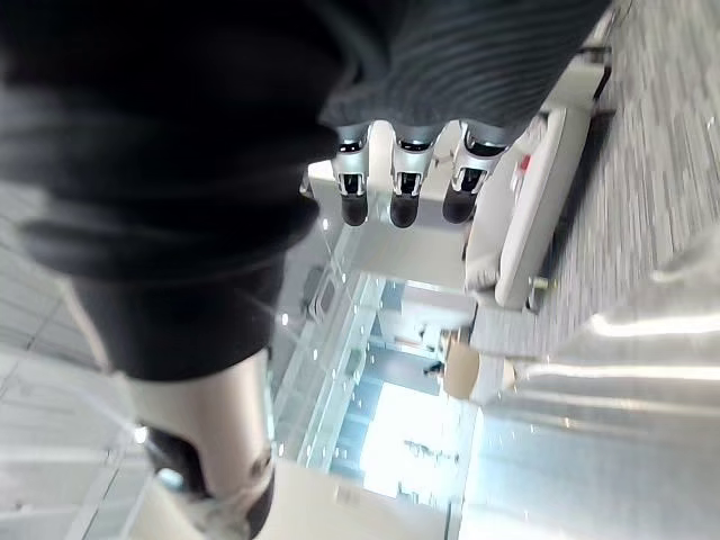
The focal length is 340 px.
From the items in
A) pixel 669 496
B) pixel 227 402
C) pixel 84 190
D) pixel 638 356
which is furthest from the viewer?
pixel 638 356

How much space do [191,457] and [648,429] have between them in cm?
27.7

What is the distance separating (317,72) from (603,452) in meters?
0.338

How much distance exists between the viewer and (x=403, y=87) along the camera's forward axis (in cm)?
7.1

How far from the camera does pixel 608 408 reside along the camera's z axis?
274mm

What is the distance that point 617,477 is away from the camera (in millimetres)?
240

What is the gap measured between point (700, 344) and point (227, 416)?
249mm

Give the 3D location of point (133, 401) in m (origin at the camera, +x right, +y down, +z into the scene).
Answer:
(-0.043, 0.023, 0.066)

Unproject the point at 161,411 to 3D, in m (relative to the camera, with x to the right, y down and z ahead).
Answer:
(-0.037, 0.025, 0.066)

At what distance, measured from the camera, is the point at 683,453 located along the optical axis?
0.181 m

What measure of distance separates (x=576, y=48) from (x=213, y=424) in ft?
0.341

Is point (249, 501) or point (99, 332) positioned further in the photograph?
point (249, 501)

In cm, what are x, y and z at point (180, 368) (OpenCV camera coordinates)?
(-3.1, 1.6, 6.2)

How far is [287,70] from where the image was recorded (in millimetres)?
48

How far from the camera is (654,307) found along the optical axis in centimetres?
24.8

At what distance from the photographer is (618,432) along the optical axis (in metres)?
0.252

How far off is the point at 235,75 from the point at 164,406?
0.059 meters

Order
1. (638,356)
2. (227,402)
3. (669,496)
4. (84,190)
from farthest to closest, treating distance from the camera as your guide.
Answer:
1. (638,356)
2. (669,496)
3. (227,402)
4. (84,190)

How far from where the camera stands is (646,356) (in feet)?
0.785

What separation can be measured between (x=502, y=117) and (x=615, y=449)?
0.282m

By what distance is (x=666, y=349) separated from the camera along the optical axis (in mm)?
219

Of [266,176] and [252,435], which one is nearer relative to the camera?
[266,176]

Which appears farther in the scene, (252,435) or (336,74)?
(252,435)
